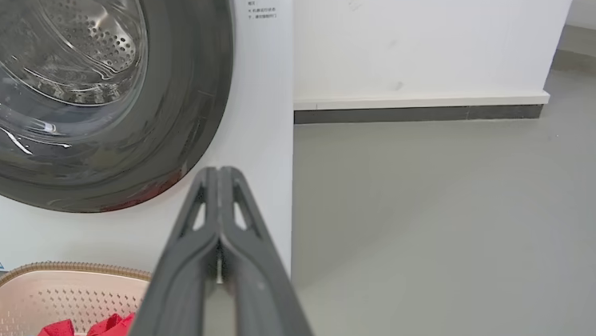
farther of point 5,119 and point 374,93: point 374,93
point 4,334 z-depth: 50.9 centimeters
point-to-point distance point 374,93–point 362,109: 5.4 centimeters
extra depth of point 317,84 over point 81,210: 61.5 centimeters
far object point 150,176 vs point 362,109: point 362,109
d(point 317,84, point 5,119): 79.5 centimeters
